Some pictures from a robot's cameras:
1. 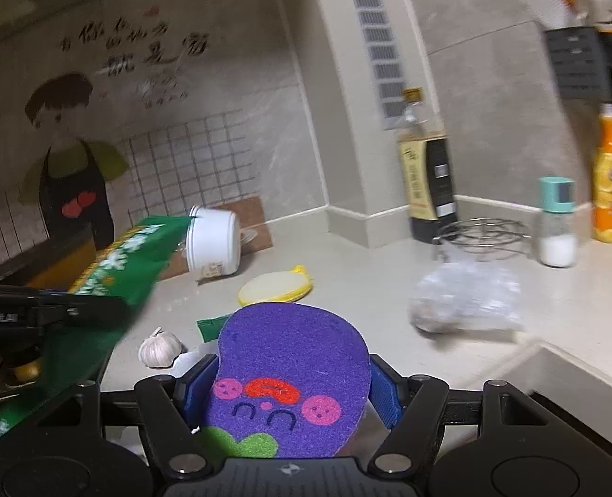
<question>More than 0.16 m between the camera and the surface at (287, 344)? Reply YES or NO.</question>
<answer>NO.</answer>
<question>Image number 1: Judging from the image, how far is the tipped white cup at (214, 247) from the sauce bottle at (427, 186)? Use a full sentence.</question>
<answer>A string stretched from the tipped white cup at (214, 247) to the sauce bottle at (427, 186) would measure 0.371 m.</answer>
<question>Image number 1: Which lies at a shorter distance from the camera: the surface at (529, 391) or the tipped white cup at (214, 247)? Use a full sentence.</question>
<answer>Looking at the surface at (529, 391) and the tipped white cup at (214, 247), the camera sits closer to the surface at (529, 391).</answer>
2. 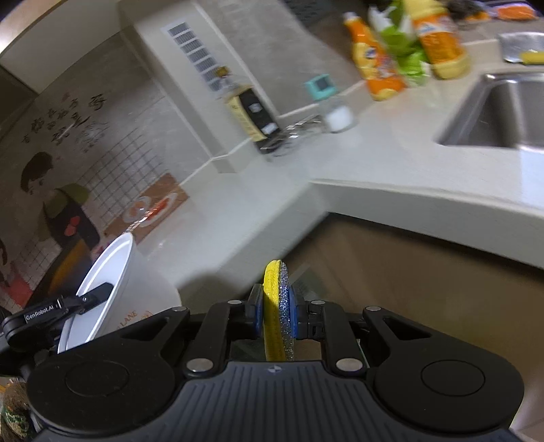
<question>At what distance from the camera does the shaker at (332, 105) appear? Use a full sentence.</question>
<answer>Along the camera's viewing axis, the shaker at (332, 105) is 0.442 m out.</answer>
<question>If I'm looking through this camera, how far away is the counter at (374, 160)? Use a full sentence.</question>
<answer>The counter at (374, 160) appears at a camera distance of 0.289 m.</answer>
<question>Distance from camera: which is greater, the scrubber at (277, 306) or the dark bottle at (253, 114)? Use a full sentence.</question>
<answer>Of the scrubber at (277, 306) and the dark bottle at (253, 114), the more distant from the viewpoint is the dark bottle.</answer>
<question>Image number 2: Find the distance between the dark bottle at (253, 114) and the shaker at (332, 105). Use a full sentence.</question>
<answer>A straight line from the dark bottle at (253, 114) to the shaker at (332, 105) would be 0.226 m long.</answer>
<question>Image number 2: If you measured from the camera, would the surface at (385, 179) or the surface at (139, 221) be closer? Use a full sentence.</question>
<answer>When the surface at (385, 179) and the surface at (139, 221) are compared by distance to the camera, the closer is the surface at (385, 179).</answer>
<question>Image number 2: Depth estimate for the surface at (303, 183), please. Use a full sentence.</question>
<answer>The picture puts the surface at (303, 183) at a depth of 0.361 m.</answer>
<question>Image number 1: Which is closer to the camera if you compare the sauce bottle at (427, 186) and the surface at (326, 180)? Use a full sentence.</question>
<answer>Looking at the sauce bottle at (427, 186) and the surface at (326, 180), the camera sits closer to the sauce bottle at (427, 186).</answer>
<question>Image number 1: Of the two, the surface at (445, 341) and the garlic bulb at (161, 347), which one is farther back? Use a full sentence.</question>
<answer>Of the surface at (445, 341) and the garlic bulb at (161, 347), the one farther from the camera is the garlic bulb at (161, 347).</answer>
